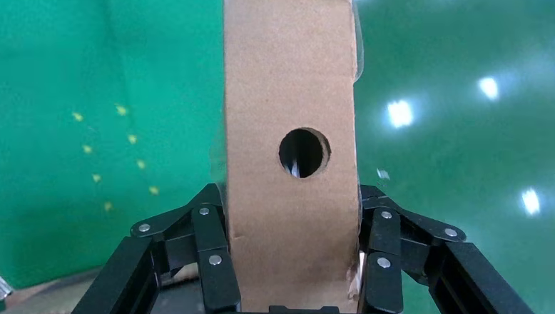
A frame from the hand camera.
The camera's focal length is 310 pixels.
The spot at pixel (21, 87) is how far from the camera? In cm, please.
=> 51.8 cm.
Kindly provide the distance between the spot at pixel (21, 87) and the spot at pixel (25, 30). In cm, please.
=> 10.7 cm.
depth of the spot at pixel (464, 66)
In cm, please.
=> 79.1 cm.
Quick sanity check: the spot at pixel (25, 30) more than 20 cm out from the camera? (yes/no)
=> Yes.
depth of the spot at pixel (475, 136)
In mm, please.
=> 759 mm.
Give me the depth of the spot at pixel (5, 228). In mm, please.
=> 470 mm.
